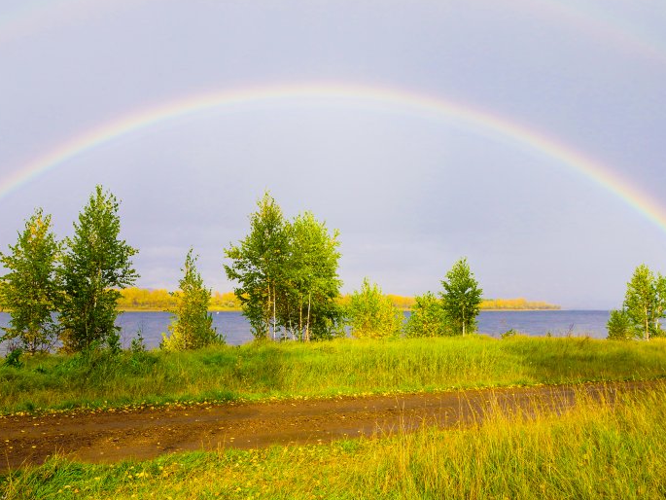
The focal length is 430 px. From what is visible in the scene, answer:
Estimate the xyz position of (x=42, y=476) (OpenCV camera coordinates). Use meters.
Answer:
(-4.57, 3.56, 6.82)

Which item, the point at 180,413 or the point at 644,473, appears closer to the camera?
the point at 644,473

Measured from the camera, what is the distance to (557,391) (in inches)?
605

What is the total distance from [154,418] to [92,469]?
14.1 feet

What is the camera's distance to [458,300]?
1857 inches

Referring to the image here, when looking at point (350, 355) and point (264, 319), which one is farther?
point (264, 319)

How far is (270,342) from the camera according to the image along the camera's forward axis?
2225 centimetres

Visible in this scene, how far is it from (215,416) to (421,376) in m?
9.38

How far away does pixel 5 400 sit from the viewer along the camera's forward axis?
1276 cm

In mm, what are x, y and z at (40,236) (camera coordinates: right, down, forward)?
(-18854, -811, 27526)

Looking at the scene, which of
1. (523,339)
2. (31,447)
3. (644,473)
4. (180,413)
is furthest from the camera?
(523,339)

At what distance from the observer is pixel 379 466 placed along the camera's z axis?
21.7 feet

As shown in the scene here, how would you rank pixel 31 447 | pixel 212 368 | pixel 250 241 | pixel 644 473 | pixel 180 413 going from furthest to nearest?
pixel 250 241 → pixel 212 368 → pixel 180 413 → pixel 31 447 → pixel 644 473

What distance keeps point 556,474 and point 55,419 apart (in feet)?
37.6

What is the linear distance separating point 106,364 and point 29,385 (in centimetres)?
238

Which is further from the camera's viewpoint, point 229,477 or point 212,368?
point 212,368

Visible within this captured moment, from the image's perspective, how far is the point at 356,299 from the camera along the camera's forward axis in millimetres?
54758

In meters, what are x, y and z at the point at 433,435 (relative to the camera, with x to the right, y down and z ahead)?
(1.79, 3.33, 7.86)

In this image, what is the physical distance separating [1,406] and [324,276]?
25564mm

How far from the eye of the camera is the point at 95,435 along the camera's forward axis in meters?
9.66

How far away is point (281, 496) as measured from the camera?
239 inches

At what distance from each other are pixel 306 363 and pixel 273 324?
1781 cm

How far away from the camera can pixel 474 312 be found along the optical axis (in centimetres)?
4700
